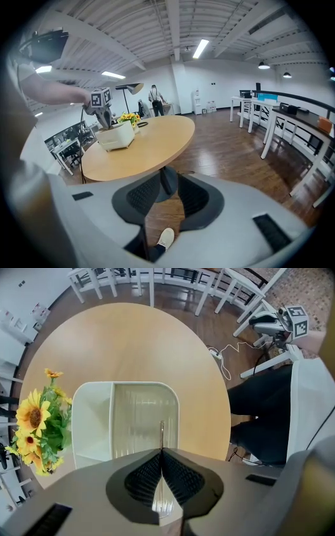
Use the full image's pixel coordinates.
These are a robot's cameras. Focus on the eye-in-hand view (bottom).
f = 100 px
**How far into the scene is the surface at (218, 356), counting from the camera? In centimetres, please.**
Around 107.7 centimetres.

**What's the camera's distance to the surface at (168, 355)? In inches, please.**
Around 10.4 inches.

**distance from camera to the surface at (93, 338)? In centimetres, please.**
Around 25.6 centimetres.

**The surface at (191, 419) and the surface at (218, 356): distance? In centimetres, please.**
Around 121.2 centimetres.

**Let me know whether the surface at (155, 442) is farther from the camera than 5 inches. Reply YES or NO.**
YES.

